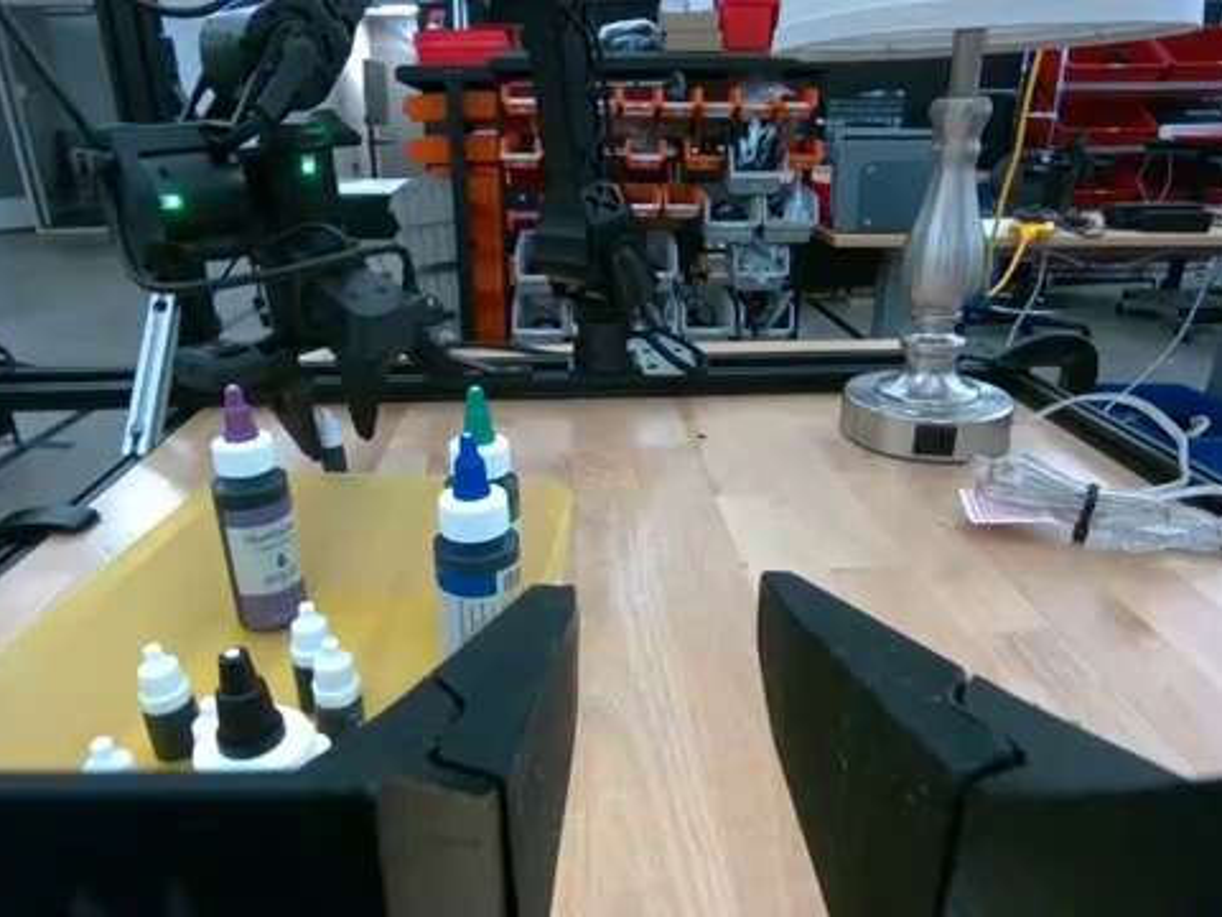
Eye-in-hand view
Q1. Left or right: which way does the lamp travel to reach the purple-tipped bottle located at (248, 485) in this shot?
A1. left

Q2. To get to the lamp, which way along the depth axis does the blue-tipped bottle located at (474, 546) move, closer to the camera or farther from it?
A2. farther

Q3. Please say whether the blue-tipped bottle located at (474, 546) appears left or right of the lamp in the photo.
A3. left

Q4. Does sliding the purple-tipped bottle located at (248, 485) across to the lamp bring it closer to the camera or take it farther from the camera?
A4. farther

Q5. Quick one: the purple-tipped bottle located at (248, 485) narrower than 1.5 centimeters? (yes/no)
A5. No.

